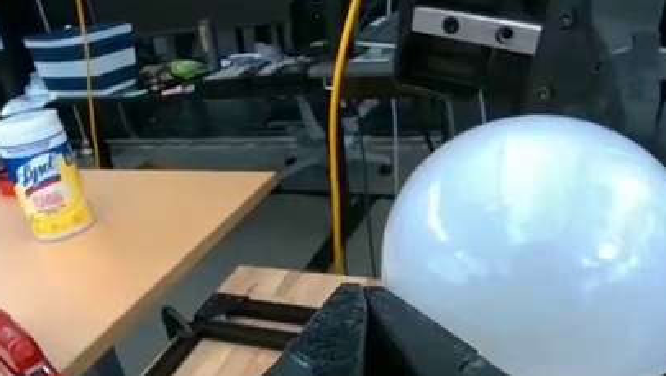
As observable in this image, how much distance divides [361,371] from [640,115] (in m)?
0.13

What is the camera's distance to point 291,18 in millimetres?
2846

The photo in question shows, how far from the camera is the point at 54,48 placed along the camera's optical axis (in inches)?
73.84

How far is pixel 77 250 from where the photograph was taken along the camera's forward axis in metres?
0.83

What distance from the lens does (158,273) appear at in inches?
29.28

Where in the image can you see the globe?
(543,255)

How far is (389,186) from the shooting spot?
7.832 ft

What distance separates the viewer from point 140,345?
718mm

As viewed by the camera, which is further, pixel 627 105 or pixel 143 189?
pixel 143 189

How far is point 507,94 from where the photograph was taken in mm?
213

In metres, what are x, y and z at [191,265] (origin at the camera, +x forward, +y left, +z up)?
(0.784, 0.215, -0.117)

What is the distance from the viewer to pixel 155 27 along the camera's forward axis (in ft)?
9.96

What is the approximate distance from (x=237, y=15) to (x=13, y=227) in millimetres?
2211

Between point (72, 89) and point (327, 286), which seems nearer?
point (327, 286)

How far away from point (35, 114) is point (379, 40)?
57.4 centimetres

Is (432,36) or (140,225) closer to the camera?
(432,36)

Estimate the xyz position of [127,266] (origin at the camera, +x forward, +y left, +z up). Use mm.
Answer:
(766, 307, -117)

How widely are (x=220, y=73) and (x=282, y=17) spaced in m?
1.06
